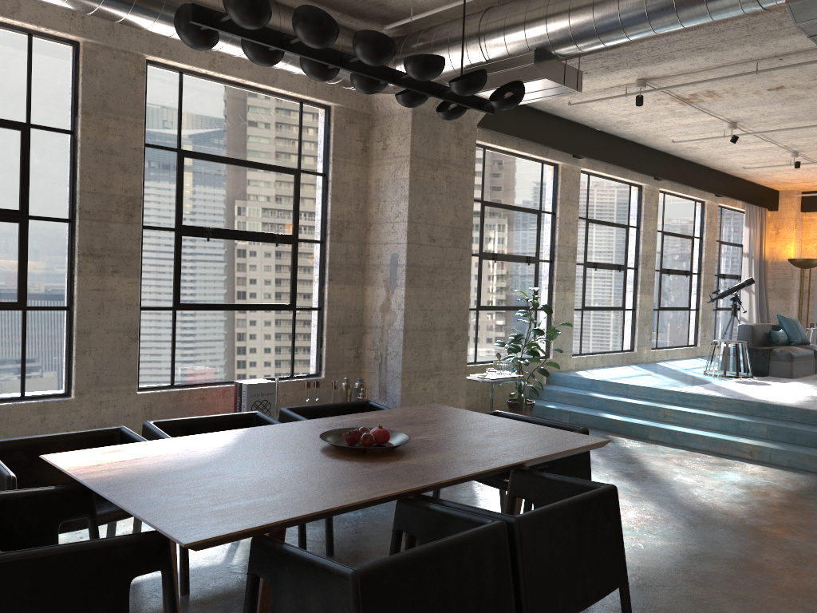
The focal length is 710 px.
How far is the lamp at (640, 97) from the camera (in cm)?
710.8
